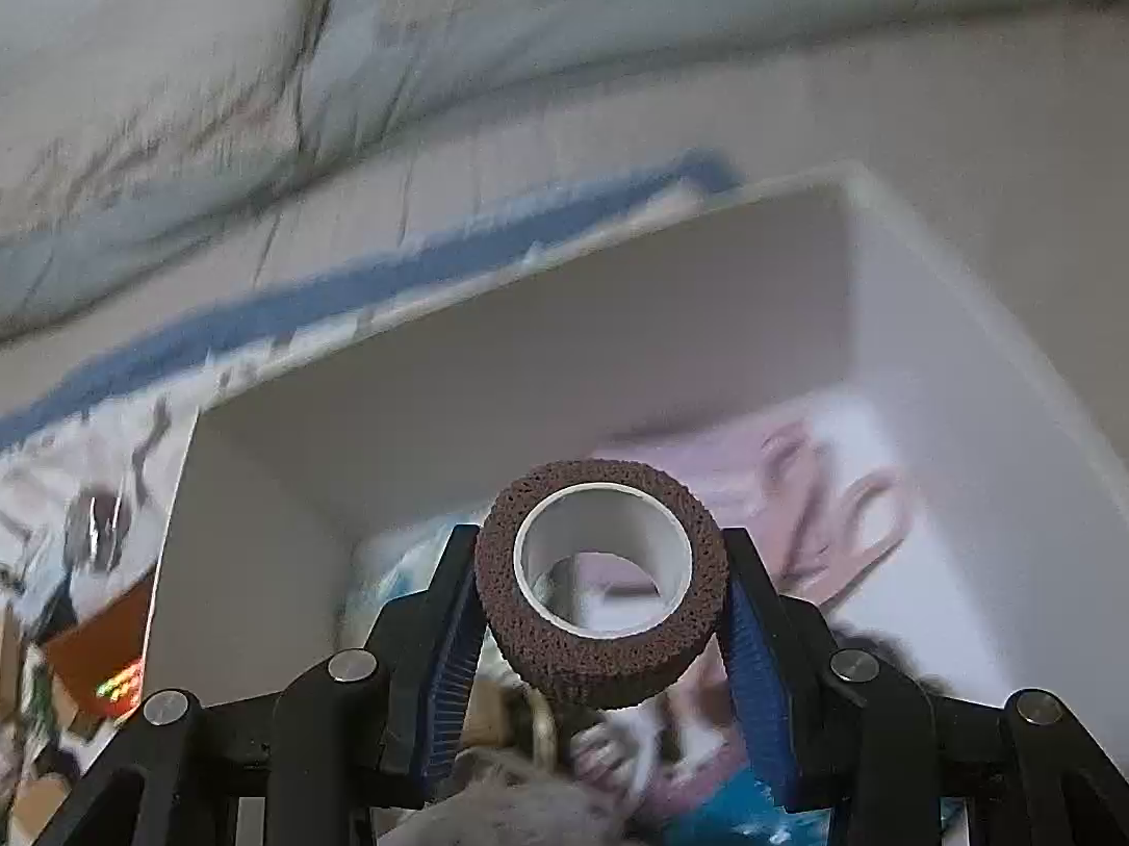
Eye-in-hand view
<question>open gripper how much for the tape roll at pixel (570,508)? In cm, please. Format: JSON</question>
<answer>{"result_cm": 4.0}</answer>
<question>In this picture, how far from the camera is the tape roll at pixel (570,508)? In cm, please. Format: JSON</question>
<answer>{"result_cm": 11.4}</answer>
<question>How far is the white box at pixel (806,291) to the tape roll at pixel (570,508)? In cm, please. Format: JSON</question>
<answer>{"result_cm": 16.1}</answer>
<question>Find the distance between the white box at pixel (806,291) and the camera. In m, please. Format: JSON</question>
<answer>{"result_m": 0.238}</answer>
